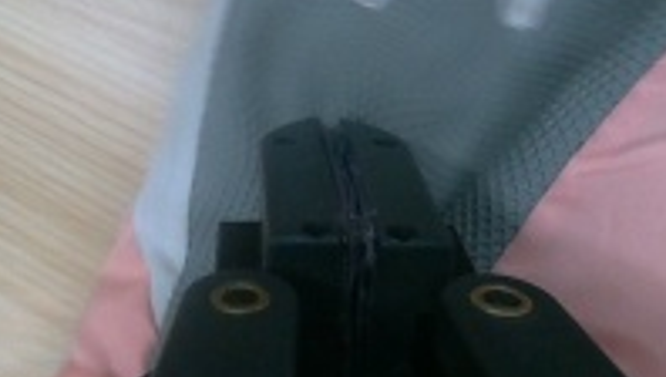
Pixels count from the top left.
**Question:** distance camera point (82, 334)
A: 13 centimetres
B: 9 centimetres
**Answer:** A

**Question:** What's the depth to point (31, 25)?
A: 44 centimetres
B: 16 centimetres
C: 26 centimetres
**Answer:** B

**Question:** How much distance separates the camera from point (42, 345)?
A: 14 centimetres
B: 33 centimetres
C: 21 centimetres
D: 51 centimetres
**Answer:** A

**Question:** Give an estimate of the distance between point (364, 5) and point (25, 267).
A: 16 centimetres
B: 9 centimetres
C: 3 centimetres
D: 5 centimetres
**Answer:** B

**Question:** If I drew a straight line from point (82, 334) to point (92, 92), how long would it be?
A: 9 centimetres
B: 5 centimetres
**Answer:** B

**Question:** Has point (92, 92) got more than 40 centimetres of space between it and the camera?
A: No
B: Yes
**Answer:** A

